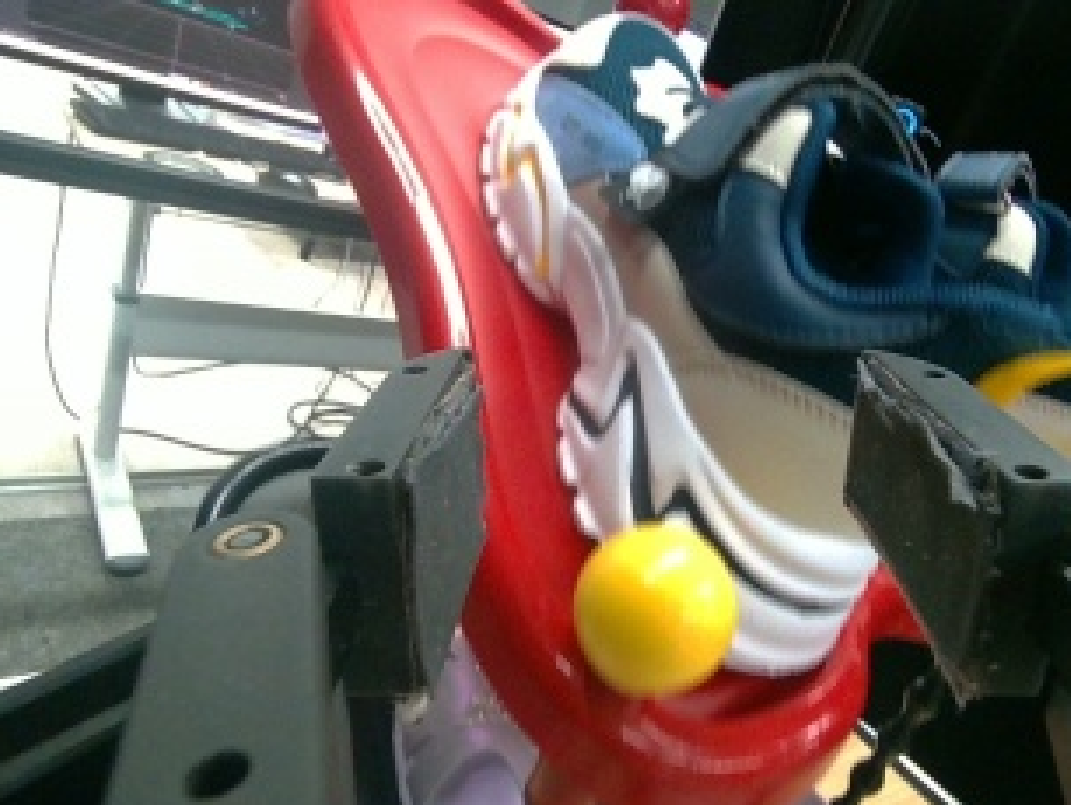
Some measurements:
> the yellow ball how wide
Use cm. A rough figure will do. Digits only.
3
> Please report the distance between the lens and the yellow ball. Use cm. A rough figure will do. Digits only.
14
